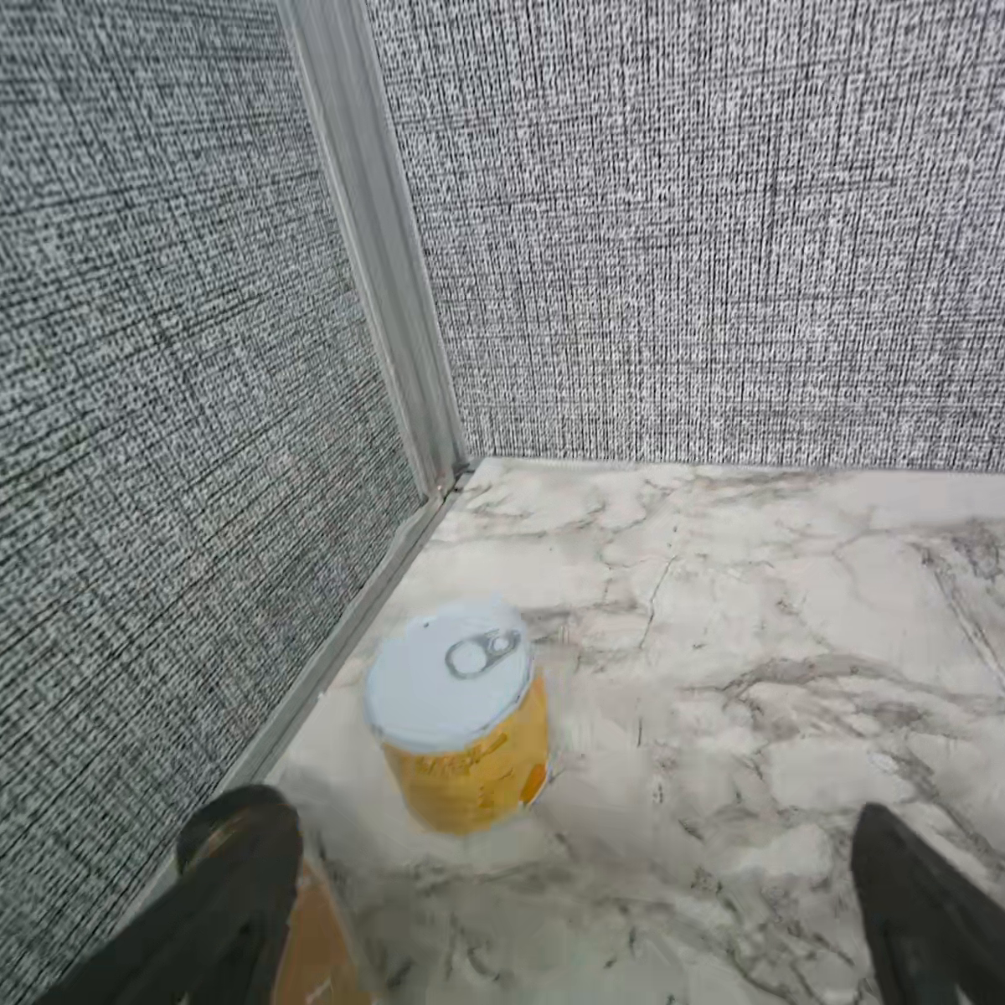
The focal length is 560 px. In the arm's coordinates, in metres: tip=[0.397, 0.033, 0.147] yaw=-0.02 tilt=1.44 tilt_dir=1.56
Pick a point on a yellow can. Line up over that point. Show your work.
Yellow can: at (463, 723)
Where the gripper would land: below the picture
Gap right in the picture ≈ -0.048 m
Gap up in the picture ≈ 0.088 m
Picture right, in the arm's axes = (cos(yaw), sin(yaw)) = (cos(-0.02), sin(-0.02)) = (1.000, -0.020)
Picture up, in the arm's axes = (-sin(yaw), cos(yaw)) = (0.020, 1.000)
Move = gap right * picture right + gap up * picture up = -0.048 * (1.000, -0.020) + 0.088 * (0.020, 1.000) = (-0.046, 0.089) m
Goal = tip + move = (0.397, 0.033) + (-0.046, 0.089) = (0.351, 0.122) m
Distance to move = sqrt((-0.046)^2 + 0.089^2) = 0.100 m
Lined up already (within 0.02 m)? 0.100 >= 0.02, so no
